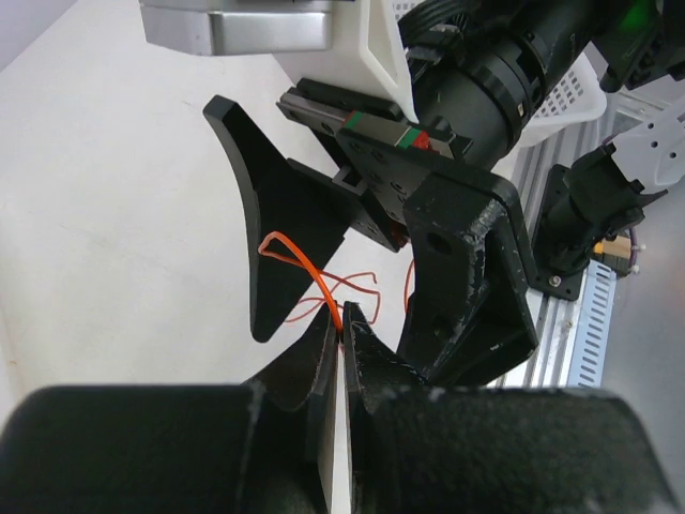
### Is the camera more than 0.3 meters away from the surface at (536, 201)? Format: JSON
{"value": true}

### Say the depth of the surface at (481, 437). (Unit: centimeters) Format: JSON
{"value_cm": 3.1}

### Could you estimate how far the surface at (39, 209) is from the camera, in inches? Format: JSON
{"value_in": 19.4}

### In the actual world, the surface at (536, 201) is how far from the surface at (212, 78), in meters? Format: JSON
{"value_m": 0.491}

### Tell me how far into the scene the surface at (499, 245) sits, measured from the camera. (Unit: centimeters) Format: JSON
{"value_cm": 11.2}

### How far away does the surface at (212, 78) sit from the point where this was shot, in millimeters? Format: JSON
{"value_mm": 598}

